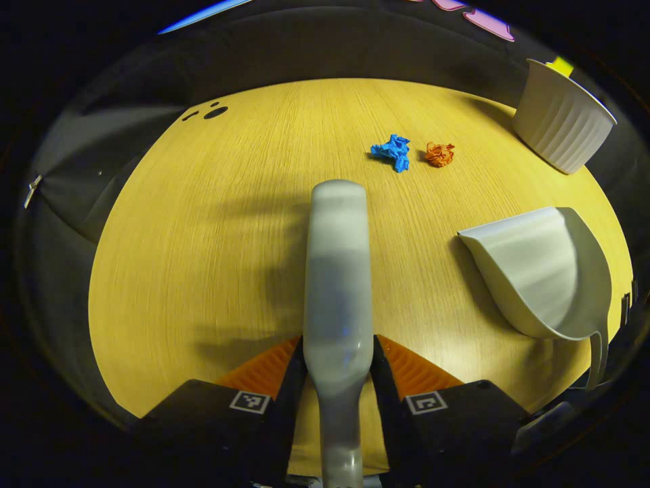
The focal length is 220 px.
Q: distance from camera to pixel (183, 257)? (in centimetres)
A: ~18.0 centimetres
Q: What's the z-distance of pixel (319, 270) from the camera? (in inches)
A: ~4.8 inches
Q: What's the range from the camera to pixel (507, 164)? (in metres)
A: ~0.208 metres
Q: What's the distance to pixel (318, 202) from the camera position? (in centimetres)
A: ~13.9 centimetres
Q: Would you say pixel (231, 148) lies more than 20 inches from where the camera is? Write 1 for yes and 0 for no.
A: 0
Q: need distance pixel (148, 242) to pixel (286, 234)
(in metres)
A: ~0.174 metres
